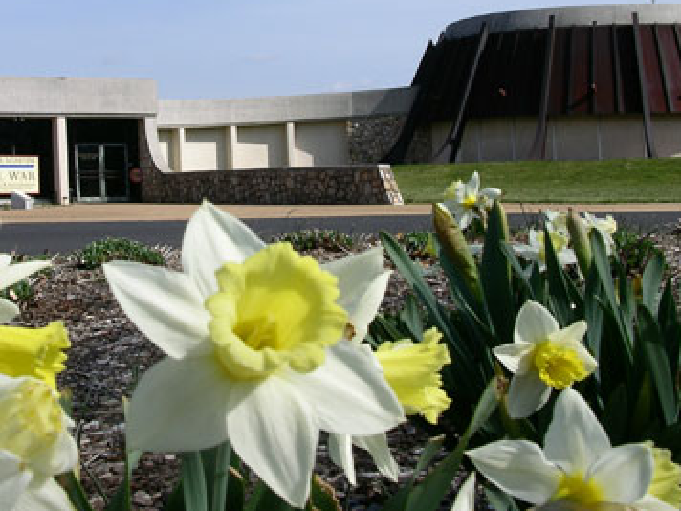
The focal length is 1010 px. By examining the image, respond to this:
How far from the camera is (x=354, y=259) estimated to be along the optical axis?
1.14m

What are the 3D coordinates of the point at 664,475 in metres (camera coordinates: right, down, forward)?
(0.41, 0.28, 1.31)

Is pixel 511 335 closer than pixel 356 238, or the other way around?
pixel 511 335

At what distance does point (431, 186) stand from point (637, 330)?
2460 cm

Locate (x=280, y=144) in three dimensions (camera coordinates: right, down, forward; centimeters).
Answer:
(-220, -405, 3653)

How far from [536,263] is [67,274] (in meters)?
5.64

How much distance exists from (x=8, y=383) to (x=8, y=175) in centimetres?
3134

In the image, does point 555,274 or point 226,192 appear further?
point 226,192

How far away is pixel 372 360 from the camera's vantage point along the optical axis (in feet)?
3.27

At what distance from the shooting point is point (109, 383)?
420 centimetres

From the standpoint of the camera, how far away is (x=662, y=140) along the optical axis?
31960mm

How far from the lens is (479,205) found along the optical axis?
463cm

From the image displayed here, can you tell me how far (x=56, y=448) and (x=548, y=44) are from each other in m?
32.1

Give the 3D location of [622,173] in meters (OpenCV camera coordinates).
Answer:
(7.35, -2.16, 26.64)

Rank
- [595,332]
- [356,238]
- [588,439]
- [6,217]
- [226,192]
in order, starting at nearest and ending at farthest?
1. [588,439]
2. [595,332]
3. [356,238]
4. [6,217]
5. [226,192]

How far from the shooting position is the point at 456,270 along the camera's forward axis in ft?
9.57

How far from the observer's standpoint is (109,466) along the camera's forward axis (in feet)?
9.75

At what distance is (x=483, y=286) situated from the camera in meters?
3.04

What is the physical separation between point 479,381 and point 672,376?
63cm

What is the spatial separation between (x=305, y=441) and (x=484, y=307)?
6.74 feet

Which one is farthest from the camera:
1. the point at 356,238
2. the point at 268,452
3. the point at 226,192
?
the point at 226,192

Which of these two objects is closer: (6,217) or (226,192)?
(6,217)

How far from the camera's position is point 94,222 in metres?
18.6
